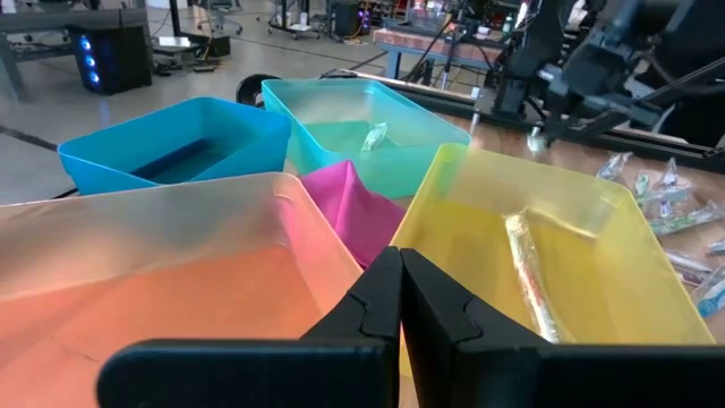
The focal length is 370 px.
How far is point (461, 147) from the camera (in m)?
0.442
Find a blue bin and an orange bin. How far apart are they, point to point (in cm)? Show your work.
Blue bin: at (207, 139), depth ≈ 51.8 cm
Orange bin: at (202, 260), depth ≈ 33.0 cm
Offset across the image ≈ 16.2 cm
Depth offset = 51.8 - 33.0 = 18.8 cm
Total distance = sqrt(offset across the image^2 + depth offset^2) = sqrt(16.2^2 + 18.8^2) = 24.8 cm
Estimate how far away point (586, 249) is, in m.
0.420
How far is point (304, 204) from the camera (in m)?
0.312
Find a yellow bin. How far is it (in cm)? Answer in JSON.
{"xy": [615, 290], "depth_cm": 34.5}
